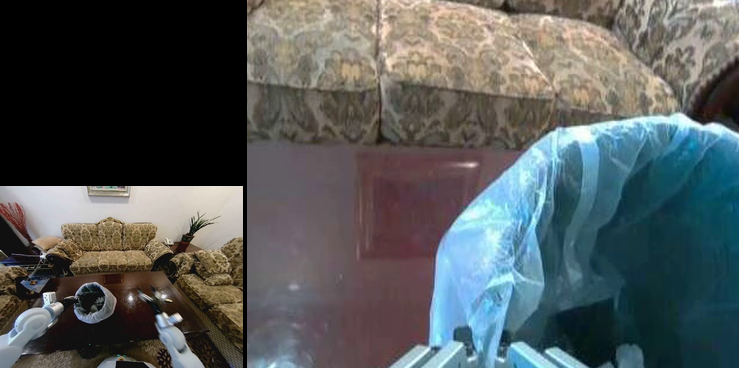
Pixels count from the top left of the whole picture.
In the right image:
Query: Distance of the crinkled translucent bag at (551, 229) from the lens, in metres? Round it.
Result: 0.26 metres
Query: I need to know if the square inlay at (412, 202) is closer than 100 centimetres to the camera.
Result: Yep
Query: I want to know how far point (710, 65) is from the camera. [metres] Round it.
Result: 1.39 metres
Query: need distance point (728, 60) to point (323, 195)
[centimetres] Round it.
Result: 133 centimetres
